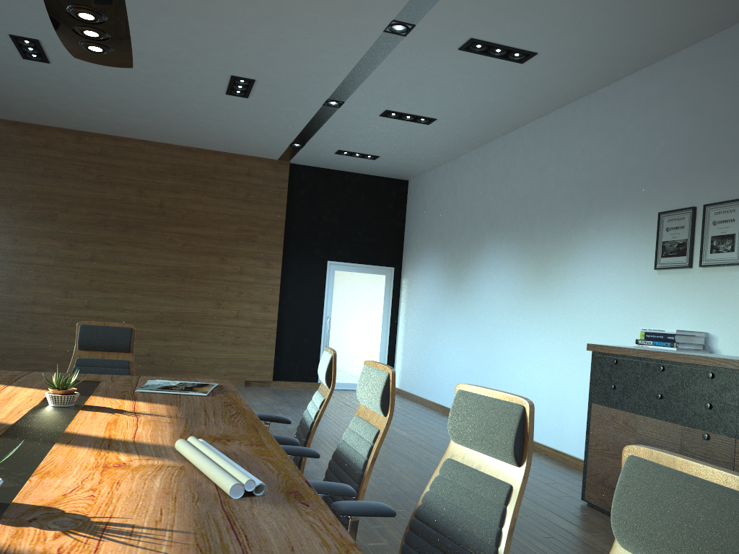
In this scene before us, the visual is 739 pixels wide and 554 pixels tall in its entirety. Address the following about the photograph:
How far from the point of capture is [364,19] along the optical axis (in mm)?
5187

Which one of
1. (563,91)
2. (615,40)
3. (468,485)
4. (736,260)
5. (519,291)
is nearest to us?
(468,485)

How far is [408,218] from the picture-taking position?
1108 cm

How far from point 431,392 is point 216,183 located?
4.68 m

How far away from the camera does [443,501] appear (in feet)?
6.88

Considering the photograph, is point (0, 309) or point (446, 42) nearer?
point (446, 42)

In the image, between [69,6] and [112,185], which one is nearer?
[69,6]

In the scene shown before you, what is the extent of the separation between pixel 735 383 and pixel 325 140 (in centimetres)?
657

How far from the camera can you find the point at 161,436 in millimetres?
2472

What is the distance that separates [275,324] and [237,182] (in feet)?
7.70

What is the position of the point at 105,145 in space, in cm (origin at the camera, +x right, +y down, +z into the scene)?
(-398, -243, 962)

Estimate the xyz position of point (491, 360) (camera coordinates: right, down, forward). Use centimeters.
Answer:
(152, 67, 793)

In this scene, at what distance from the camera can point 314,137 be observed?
888cm

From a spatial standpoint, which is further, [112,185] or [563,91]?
[112,185]

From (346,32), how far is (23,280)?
648 centimetres

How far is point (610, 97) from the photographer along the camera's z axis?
242 inches

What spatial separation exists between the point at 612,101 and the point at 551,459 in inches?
140

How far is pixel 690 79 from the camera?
519 cm

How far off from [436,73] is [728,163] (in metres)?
2.76

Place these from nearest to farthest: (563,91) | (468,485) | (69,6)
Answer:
(468,485) → (69,6) → (563,91)

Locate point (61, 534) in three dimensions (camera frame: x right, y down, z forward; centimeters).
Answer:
(-68, 50, 141)

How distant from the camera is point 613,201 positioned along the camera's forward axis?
597 centimetres

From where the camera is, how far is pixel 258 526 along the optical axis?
5.12 feet
